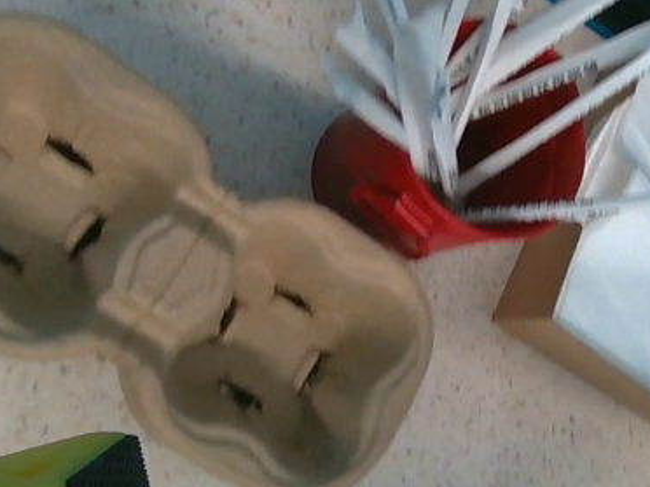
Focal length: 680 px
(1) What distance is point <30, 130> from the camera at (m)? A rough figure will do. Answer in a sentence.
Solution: From where the picture was taken, point <30, 130> is about 0.27m away.
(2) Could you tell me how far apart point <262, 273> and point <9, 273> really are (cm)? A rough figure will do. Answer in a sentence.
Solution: Measured point to point, point <262, 273> and point <9, 273> are 10cm apart.
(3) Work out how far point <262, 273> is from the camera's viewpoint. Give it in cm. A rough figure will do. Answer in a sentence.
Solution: The range from the camera to point <262, 273> is 30cm.
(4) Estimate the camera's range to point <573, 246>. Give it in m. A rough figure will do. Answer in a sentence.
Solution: From the lens, point <573, 246> is about 0.35m away.
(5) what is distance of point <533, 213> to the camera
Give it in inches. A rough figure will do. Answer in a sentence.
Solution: Point <533, 213> appears at a camera distance of 11in.
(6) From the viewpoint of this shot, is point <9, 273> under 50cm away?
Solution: Yes.
